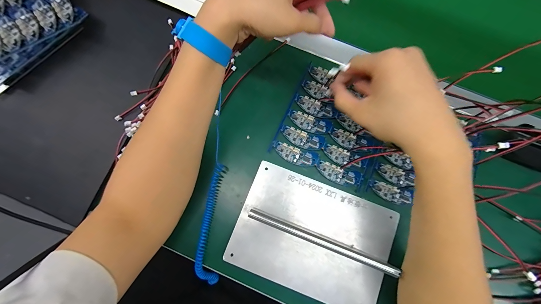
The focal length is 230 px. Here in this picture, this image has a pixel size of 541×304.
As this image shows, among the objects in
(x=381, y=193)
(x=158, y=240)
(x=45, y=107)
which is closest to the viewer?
(x=158, y=240)

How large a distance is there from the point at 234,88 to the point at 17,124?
0.336 meters

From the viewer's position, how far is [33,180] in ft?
1.072

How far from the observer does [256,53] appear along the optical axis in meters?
0.370

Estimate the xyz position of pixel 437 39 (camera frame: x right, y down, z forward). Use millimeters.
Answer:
(703, -476, 980)

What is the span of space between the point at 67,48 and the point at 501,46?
1.252 meters

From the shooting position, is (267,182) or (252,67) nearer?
(267,182)

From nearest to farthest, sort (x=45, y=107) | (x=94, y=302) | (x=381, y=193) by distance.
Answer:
1. (x=94, y=302)
2. (x=381, y=193)
3. (x=45, y=107)

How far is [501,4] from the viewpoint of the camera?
2.626 feet

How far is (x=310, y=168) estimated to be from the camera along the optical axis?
33.5 cm

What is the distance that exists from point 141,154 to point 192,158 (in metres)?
0.052

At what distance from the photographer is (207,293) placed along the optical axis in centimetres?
45.1

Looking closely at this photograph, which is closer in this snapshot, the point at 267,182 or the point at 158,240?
the point at 158,240

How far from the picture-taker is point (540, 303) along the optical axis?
0.291 metres

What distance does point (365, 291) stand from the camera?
29.5cm

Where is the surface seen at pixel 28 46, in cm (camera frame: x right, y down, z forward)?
(-35.5, -15.4, 34.1)

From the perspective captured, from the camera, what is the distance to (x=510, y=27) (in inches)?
31.38

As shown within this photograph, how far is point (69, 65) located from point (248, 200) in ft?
1.170

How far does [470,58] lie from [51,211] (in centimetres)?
131.5

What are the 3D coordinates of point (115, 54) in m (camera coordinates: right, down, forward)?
(-0.255, -0.161, 0.383)

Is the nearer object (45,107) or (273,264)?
(273,264)

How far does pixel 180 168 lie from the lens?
0.260 m

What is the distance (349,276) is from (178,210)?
0.755ft
